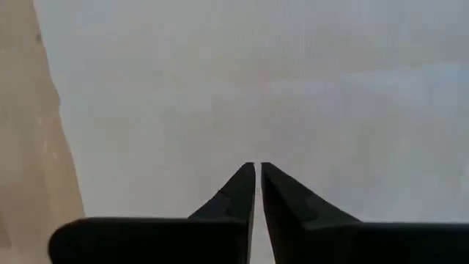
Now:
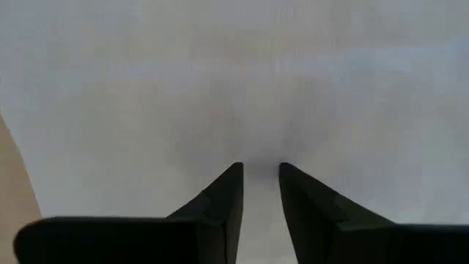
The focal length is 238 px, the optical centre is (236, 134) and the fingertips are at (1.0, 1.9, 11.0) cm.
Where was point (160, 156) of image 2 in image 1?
[178, 162]
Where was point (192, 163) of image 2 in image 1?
[204, 167]
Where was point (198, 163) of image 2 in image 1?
[209, 168]
